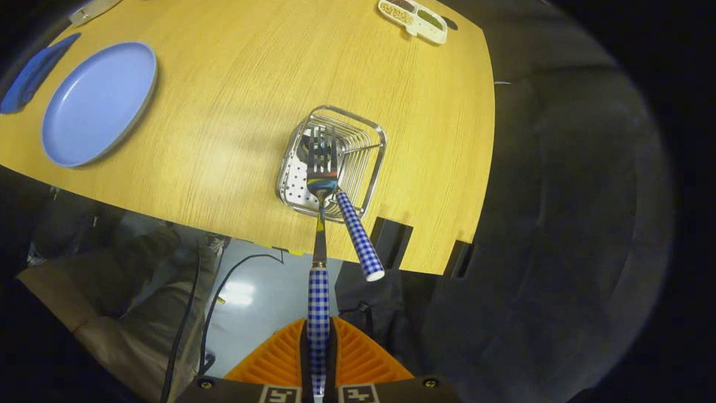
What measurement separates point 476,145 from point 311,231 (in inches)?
13.83

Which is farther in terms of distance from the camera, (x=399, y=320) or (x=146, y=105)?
(x=399, y=320)

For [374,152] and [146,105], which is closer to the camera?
[146,105]

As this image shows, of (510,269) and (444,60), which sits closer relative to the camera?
(444,60)

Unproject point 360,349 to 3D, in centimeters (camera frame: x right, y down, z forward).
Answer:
(0.4, 7.9, 9.5)

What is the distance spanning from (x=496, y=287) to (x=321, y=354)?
2.412ft

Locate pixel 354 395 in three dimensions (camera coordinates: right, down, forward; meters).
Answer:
(0.002, 0.070, 0.054)

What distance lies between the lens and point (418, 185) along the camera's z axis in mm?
362

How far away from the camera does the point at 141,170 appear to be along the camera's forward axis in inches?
7.84

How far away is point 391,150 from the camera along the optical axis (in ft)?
1.11

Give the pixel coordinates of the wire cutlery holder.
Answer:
(359,143)

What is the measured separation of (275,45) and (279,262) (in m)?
0.96

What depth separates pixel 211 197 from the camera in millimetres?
242

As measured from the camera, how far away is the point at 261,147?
264mm

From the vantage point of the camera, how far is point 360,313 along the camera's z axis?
1.05 metres

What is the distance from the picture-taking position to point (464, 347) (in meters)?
0.65

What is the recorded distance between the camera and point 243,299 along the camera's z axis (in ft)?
2.98

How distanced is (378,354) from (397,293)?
979mm
